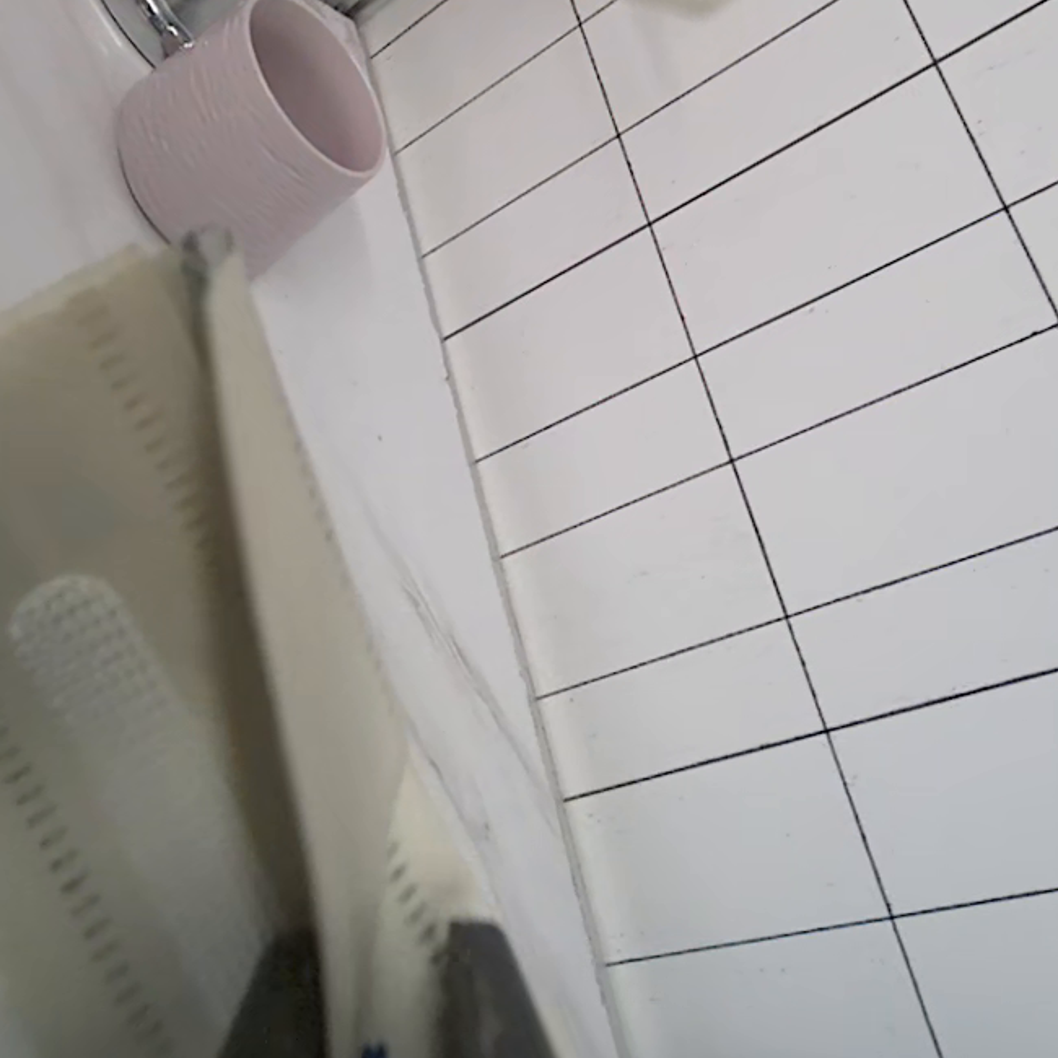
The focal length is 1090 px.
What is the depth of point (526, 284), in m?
0.671
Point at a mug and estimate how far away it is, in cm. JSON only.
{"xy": [248, 129], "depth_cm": 46.3}
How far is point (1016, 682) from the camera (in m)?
0.481
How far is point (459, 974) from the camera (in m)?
0.085
